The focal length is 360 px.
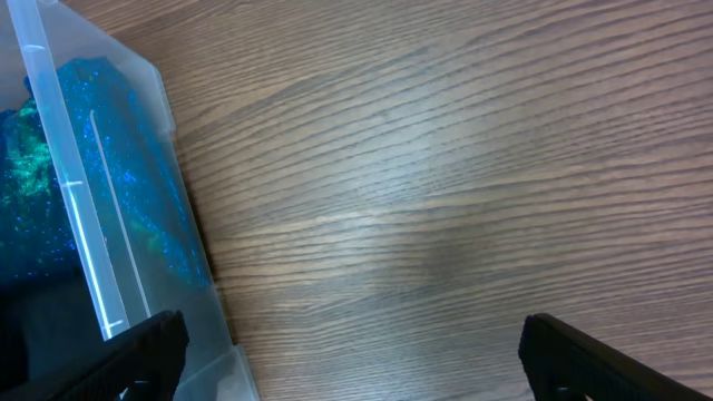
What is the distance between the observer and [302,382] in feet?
1.037

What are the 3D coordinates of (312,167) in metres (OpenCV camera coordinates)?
(-0.035, -0.027, 0.314)

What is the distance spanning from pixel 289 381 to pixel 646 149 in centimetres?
34.5

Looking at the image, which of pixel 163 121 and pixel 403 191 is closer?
pixel 403 191

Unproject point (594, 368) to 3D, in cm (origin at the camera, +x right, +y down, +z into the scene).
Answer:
(4.5, 3.2, 6.7)

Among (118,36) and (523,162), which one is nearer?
(523,162)

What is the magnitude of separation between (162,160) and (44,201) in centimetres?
9.7

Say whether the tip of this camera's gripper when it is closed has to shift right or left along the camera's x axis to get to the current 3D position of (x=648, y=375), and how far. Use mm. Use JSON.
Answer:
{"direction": "right", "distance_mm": 50}

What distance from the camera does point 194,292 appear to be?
0.960 feet

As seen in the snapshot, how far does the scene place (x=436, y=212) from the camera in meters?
0.296

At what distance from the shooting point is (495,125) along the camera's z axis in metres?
0.288

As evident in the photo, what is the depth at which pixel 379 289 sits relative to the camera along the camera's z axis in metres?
0.304

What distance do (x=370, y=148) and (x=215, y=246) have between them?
0.547ft

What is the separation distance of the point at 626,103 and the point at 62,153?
380mm

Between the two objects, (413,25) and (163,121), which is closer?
(413,25)

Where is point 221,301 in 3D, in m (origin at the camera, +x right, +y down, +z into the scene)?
(-0.121, 0.093, 0.329)

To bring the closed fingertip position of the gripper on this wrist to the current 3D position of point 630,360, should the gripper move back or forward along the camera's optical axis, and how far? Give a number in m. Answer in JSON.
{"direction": "back", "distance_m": 0.030}

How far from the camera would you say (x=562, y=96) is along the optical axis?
0.917ft

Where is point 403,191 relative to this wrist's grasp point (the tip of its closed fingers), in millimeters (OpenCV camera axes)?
(42, -42, 206)

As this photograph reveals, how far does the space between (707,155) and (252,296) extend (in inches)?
14.77

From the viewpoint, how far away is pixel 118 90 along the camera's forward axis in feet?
0.924

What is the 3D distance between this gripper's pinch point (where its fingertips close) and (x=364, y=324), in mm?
224

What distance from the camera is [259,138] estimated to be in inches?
12.69

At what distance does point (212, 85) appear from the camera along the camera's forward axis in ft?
1.083

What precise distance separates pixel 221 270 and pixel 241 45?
205 millimetres
